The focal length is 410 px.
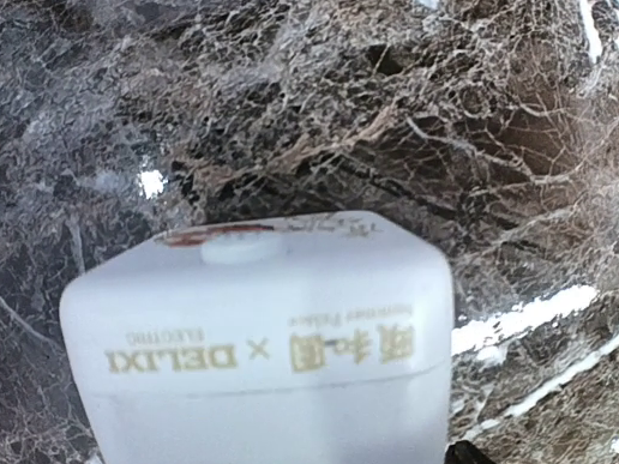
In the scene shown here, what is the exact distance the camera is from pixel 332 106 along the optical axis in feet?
0.324

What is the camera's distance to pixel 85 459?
11.3 centimetres

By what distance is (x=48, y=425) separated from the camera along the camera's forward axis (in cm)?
11.0

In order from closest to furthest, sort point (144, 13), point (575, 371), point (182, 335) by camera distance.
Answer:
point (182, 335) < point (144, 13) < point (575, 371)

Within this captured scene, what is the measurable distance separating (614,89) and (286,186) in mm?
107

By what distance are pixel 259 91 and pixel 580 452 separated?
0.169 m

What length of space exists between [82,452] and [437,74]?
0.162 m

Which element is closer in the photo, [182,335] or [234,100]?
[182,335]

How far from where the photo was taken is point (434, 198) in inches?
4.06

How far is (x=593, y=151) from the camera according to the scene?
0.102 meters

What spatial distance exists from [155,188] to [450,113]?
0.078 metres

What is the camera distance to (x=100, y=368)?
0.156 ft

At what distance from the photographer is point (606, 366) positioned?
0.114 m

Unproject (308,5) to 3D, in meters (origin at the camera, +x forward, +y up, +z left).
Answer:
(0.094, 0.058, 0.000)

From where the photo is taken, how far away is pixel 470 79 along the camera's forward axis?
0.099m

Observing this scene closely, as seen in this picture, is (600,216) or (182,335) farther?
(600,216)

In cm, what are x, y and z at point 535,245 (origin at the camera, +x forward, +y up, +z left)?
(10.6, -0.3, -6.5)

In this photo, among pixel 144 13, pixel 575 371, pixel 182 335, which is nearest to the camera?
pixel 182 335

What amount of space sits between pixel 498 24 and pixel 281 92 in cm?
6.4

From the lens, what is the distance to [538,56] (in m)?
0.098

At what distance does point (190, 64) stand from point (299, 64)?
0.091 feet

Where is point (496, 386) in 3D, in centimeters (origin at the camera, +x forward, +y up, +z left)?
(11.3, -4.7, -5.8)

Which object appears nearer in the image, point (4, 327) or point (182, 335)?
point (182, 335)
